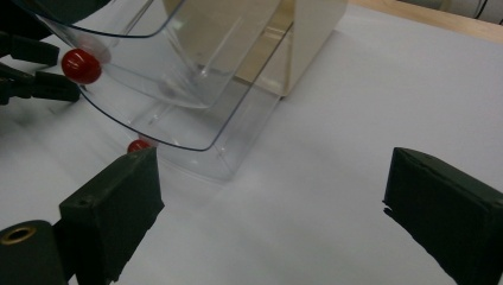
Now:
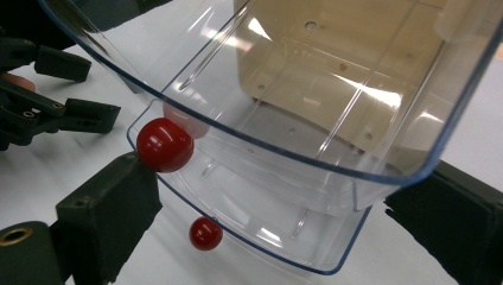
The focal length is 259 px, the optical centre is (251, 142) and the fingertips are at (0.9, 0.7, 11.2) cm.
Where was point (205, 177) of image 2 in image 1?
[152, 125]
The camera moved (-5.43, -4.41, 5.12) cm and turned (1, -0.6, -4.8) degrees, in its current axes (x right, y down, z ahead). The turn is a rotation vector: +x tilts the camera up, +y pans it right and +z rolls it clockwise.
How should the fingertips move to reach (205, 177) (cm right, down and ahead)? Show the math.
Match in image 1: (152, 125)
Lens distortion: small
Without the rotation = (152, 125) rotated by (-1, 0.6, 4.8) degrees = (157, 122)
Shift in y = 122 - 177 = -55 px
Pixels from centre = 122 - 142 = -20 px
Depth = (focal length × move down - pixels from centre × move ahead) / shift = (259 × (-4.41) - (-20) × 5.12) / (-55) = (-1142.19 - (-102.4)) / (-55) = -1039.79 / (-55) = 18.9 cm
Right of the camera = (x - centre x) × depth / focal length = (205 - 251) × 18.9 / 259 = -3.4 cm
Down from the camera = (y - centre y) × depth / focal length = (177 - 142) × 18.9 / 259 = 2.6 cm
From the fingertips = (right, down, depth) - fingertips = (-3.4, 2.6, 18.9) - (0.9, 0.7, 11.2) = (-4.3, 1.9, 7.7) cm
Between the fingers? no
